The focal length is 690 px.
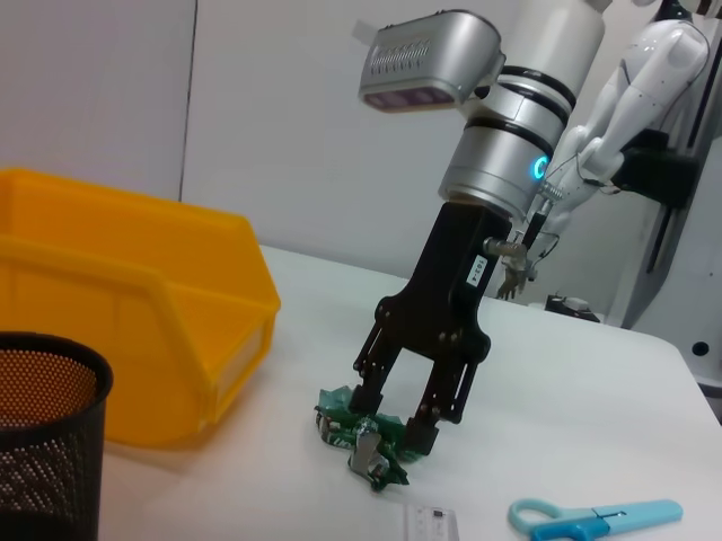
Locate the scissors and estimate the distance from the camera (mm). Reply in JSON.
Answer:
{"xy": [592, 519], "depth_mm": 416}

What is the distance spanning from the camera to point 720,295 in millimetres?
1874

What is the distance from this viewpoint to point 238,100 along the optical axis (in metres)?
0.80

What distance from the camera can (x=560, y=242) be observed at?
2.29 meters

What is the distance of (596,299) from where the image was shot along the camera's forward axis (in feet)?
7.61

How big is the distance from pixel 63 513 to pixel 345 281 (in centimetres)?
50.1

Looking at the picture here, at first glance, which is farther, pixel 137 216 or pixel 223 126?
pixel 223 126

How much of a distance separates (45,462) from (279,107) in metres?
0.60

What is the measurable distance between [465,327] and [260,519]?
160mm

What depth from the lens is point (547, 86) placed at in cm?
42.8

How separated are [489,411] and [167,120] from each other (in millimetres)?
490

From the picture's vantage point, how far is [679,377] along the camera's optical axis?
66.3 centimetres

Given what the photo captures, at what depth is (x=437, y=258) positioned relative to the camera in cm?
42.9

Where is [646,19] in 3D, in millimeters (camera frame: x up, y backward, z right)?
(778, -2125, 898)

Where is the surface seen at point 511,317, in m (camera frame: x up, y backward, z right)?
(-0.048, -0.740, 0.170)

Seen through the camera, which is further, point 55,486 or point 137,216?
point 137,216

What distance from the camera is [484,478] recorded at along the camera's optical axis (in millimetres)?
449

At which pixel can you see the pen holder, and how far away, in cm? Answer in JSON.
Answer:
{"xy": [46, 441], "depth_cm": 25.5}

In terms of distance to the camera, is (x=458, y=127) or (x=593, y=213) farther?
(x=593, y=213)
